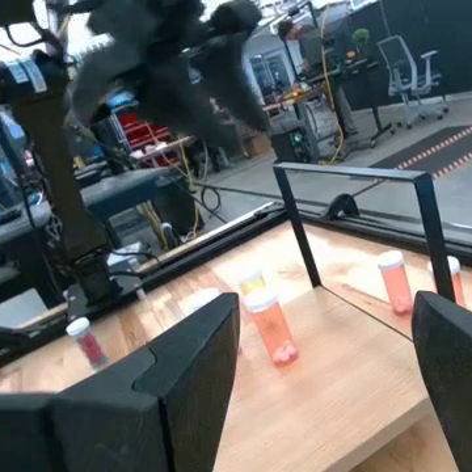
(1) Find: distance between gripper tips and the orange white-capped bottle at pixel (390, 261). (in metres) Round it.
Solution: 0.30
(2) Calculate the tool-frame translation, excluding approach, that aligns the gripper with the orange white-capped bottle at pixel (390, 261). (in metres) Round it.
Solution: 0.08 to the right and 0.10 down
